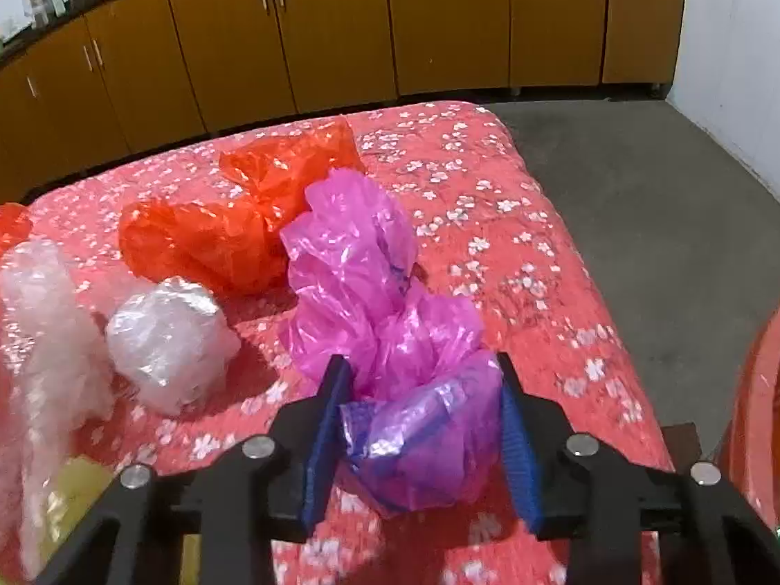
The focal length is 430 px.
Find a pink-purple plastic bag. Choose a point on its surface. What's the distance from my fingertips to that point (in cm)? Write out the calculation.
Where the fingertips would meet: at (425, 381), depth ≈ 12.9 cm
Pink-purple plastic bag: at (421, 421), depth ≈ 9.7 cm
Ahead = object depth − fingertip depth = 9.7 − 12.9 = -3.2 cm
Right of the fingertips ≈ -0.1 cm
Down from the fingertips ≈ 0.1 cm
Total distance = √(ahead² + right² + down²) = √((-3.2)² + (-0.1)² + 0.1²) = 3.2 cm
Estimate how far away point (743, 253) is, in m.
0.888
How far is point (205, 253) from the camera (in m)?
0.172
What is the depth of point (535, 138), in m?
1.324
